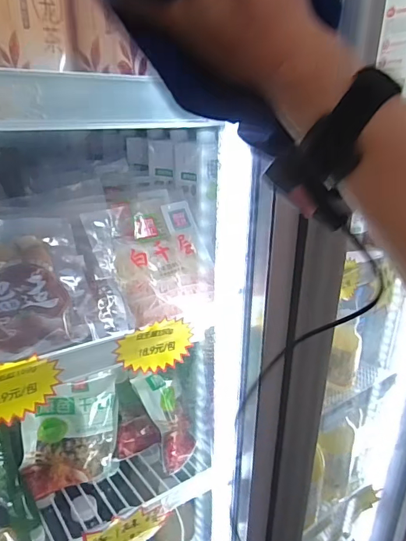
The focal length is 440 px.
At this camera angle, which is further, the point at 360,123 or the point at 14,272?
the point at 14,272

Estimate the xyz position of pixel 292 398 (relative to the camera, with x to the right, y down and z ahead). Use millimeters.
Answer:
(111, 159, 536)

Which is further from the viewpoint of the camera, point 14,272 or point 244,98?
point 14,272

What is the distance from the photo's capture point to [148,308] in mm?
503

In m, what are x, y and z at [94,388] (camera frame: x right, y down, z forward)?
(-0.153, 0.167, 0.615)

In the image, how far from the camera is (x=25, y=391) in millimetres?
405

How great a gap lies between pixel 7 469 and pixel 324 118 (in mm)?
520

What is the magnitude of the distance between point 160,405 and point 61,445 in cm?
14.5

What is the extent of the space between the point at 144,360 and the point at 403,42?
0.67 metres

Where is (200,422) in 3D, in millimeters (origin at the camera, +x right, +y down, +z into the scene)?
(-4, 213, 603)

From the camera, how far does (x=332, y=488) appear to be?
3.179 ft

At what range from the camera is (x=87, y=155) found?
0.87m

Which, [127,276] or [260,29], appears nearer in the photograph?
[260,29]

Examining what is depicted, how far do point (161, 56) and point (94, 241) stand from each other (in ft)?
0.87

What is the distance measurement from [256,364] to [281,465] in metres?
0.18

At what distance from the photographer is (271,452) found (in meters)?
0.55

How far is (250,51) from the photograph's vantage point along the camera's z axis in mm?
288

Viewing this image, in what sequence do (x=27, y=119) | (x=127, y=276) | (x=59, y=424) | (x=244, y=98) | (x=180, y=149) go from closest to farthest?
(x=244, y=98)
(x=27, y=119)
(x=127, y=276)
(x=59, y=424)
(x=180, y=149)

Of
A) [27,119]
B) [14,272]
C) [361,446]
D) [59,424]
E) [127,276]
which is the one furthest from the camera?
[361,446]

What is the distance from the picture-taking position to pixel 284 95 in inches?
11.50

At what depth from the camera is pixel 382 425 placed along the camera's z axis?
1000 mm

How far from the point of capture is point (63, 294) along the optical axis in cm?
45.4

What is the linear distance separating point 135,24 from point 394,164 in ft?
0.58
